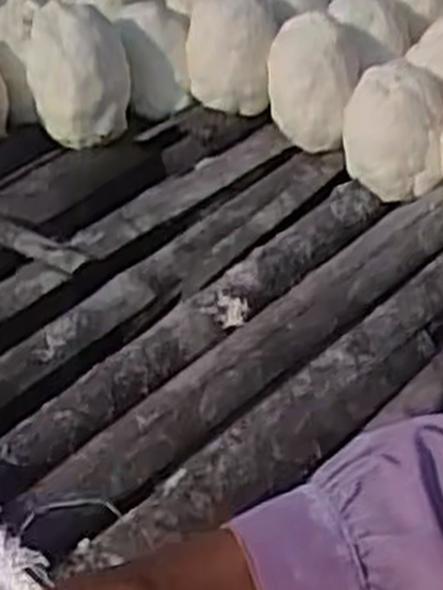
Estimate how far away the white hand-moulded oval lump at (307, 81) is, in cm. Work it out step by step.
Endpoints: (313, 11), (313, 153)
True size: about 11.7 cm
Size in the image = 153 - 11 = 142 px
Focal length: about 1040 px
Distance = focal length * true size / size in the image = 1040 * 11.7 / 142 = 85.7 cm
